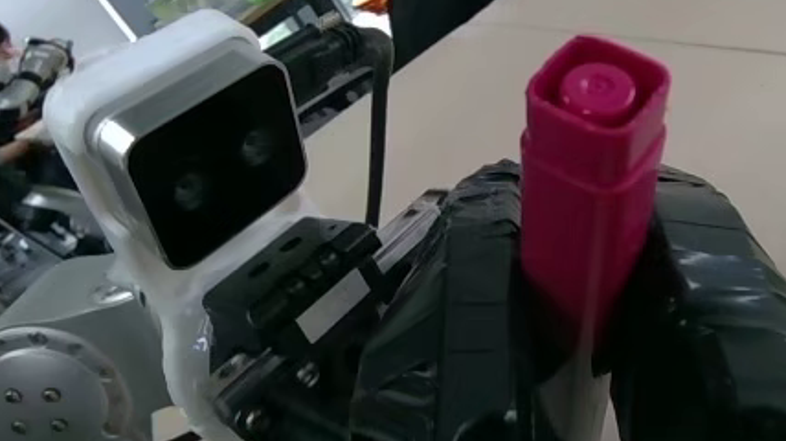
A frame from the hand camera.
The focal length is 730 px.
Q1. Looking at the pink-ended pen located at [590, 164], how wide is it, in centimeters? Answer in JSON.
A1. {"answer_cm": 1.2}

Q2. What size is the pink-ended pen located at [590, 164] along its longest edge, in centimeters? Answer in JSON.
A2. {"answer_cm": 2.7}

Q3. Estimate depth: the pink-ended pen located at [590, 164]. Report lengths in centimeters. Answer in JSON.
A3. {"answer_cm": 6.0}

